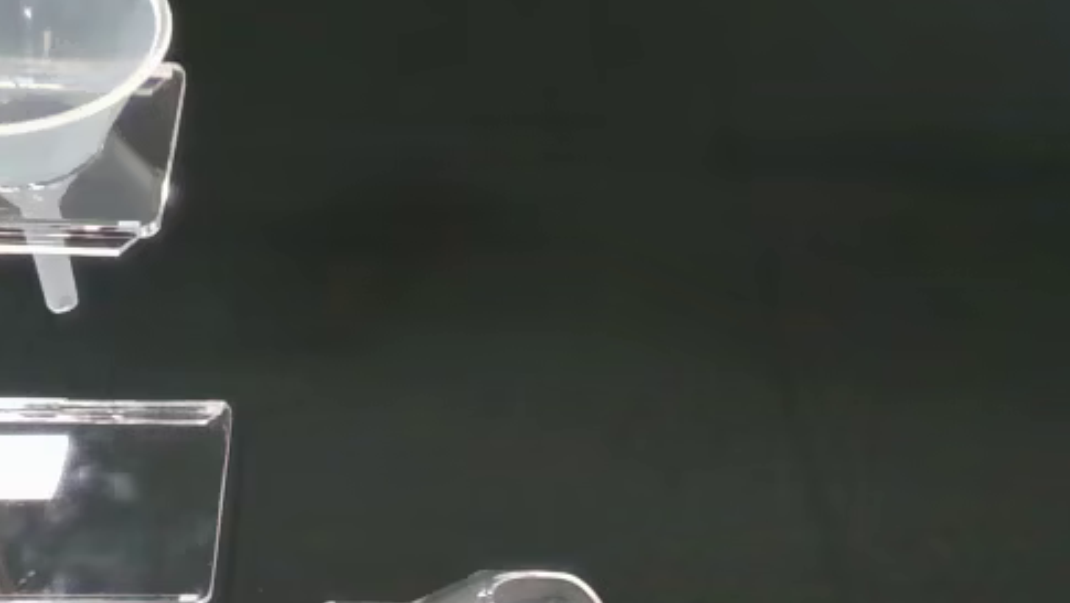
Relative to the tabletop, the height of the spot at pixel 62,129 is 0.216 m.
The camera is 0.446 m above the tabletop.
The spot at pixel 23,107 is 0.196 m above the tabletop.
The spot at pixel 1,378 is 0.000 m above the tabletop.
